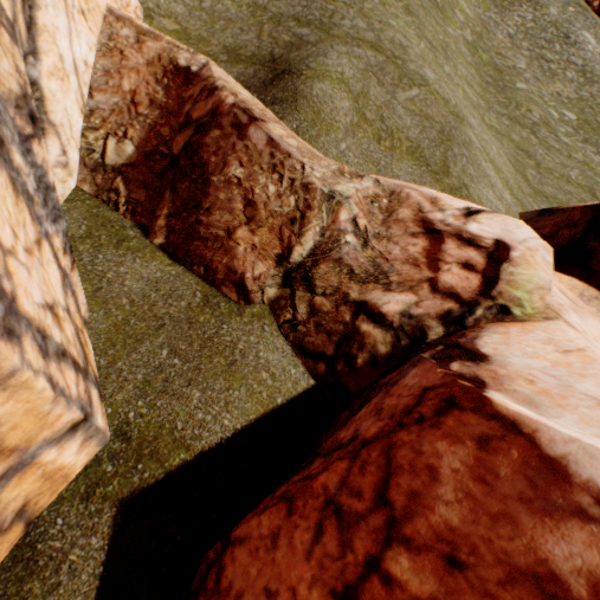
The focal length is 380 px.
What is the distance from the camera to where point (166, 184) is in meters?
8.16

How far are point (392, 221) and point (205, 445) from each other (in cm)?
528

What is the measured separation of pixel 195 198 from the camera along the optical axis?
7602 millimetres

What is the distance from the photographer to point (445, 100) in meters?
12.8

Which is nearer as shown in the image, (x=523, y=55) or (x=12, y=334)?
(x=12, y=334)

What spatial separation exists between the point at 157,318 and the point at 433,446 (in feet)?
16.7

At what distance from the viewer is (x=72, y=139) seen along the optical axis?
833 cm

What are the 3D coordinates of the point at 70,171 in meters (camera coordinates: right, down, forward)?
(-5.11, -2.90, 8.26)

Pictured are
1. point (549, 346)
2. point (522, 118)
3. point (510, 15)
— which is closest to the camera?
point (549, 346)

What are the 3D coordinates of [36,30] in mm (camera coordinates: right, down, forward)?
(-5263, -5400, 7192)

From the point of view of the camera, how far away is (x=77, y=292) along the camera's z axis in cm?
645

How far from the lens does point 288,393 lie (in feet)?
20.2

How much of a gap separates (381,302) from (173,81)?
7869 mm

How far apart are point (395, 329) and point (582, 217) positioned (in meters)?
8.15

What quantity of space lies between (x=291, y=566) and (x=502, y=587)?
1837mm

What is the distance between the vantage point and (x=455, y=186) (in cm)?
1066

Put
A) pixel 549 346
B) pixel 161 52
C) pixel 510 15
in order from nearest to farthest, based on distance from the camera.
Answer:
pixel 549 346
pixel 161 52
pixel 510 15

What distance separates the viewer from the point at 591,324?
23.4 feet

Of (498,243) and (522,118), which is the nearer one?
(498,243)

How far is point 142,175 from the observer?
8.40m

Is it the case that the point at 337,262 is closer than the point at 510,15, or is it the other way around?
the point at 337,262

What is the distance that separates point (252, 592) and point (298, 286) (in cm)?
445

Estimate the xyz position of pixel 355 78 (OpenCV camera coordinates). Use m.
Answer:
(1.74, -6.92, 11.30)
